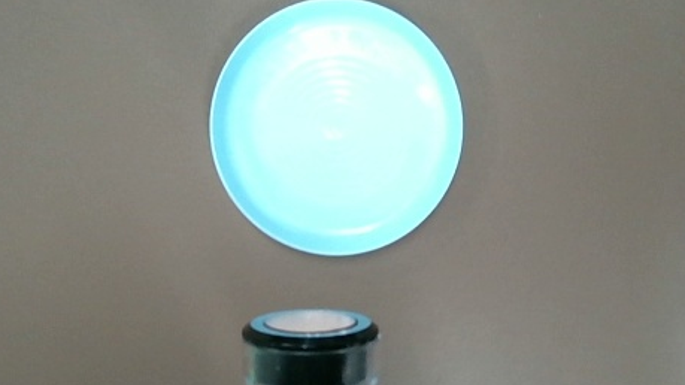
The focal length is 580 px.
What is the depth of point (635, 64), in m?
0.439
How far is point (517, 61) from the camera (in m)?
0.437
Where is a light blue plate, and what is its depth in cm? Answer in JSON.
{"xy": [336, 112], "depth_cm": 43.6}
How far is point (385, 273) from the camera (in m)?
0.462
